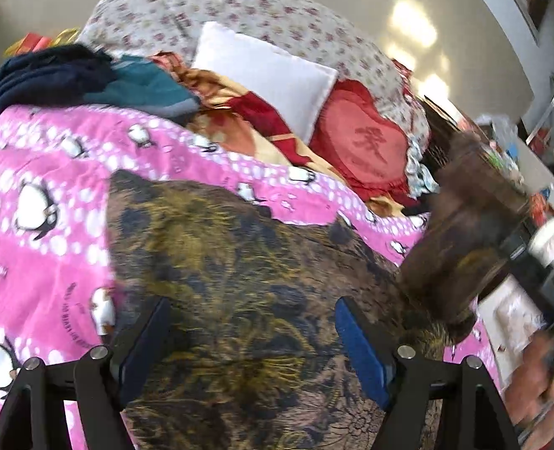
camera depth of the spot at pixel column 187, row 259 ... 7 inches
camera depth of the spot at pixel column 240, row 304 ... 8 inches
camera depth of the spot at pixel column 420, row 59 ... 38 inches
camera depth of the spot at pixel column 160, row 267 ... 7 inches
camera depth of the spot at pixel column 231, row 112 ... 21 inches
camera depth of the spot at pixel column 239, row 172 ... 16 inches
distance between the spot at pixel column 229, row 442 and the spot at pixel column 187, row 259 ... 6 inches
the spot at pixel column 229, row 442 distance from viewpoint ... 5 inches
